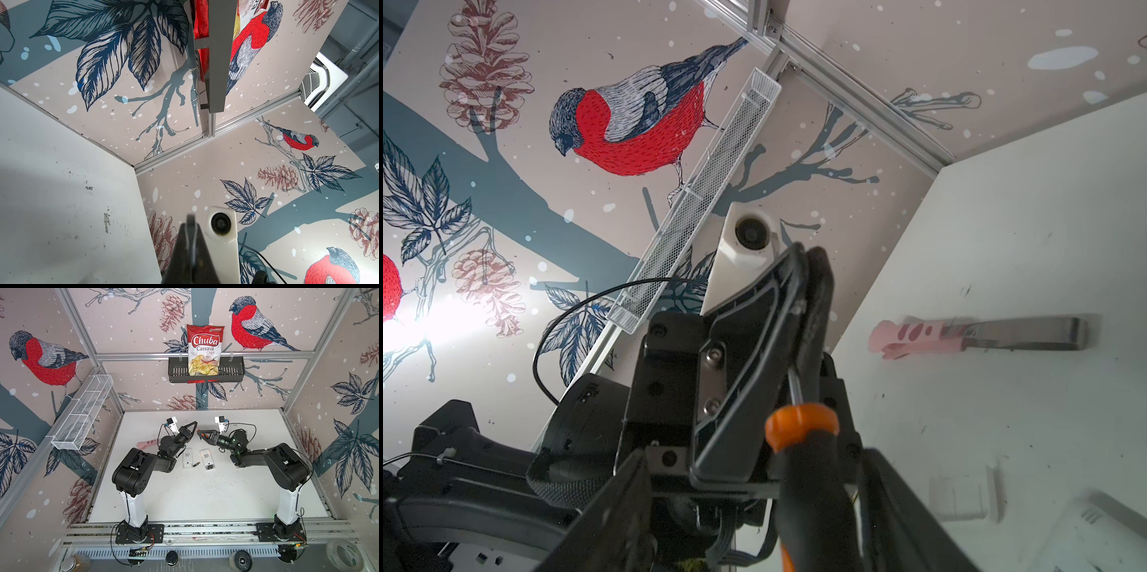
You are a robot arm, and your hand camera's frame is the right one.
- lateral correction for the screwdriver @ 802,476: Right.
